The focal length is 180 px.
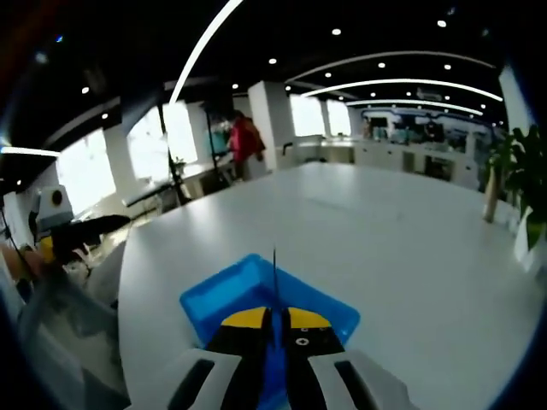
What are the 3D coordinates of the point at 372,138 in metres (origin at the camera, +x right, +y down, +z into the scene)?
(2.636, -2.199, 4.124)

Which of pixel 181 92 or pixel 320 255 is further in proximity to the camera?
pixel 181 92

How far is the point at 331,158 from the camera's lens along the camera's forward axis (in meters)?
2.855

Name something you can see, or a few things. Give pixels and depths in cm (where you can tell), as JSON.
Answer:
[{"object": "container", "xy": [257, 295], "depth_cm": 24.2}, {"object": "tweezers", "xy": [273, 272]}]

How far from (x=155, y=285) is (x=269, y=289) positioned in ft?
0.766

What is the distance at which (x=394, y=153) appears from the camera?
73.34 inches

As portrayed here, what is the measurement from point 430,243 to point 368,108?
6.142 meters

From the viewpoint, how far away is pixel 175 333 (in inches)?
7.36

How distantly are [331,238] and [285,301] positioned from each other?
0.179m

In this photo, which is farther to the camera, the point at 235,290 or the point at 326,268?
the point at 326,268

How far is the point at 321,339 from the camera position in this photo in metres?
0.066

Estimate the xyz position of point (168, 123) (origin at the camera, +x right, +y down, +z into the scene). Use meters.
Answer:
(-2.413, -2.155, 3.153)

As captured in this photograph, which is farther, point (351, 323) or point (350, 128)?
point (350, 128)

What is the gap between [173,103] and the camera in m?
3.045

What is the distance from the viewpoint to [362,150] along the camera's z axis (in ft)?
7.304

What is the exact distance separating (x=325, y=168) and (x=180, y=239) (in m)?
0.839

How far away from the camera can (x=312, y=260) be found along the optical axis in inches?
11.94

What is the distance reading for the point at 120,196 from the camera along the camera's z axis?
2.903 m
